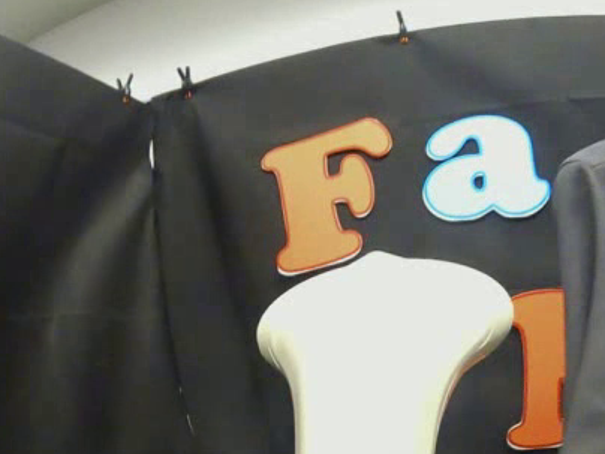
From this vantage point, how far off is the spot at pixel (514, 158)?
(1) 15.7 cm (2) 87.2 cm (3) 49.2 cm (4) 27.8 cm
(2)

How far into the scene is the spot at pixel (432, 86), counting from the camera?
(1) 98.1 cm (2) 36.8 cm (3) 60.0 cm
(1)

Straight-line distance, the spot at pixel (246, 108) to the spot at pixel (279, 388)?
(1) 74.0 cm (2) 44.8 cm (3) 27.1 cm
(1)

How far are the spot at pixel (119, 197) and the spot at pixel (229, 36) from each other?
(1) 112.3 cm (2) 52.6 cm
(1)

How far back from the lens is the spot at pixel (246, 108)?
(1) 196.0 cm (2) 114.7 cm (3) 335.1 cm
(2)

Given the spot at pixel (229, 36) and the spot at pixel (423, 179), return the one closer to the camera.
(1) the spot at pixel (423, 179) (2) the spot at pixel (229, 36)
(1)

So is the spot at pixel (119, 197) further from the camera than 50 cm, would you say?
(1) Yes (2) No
(1)

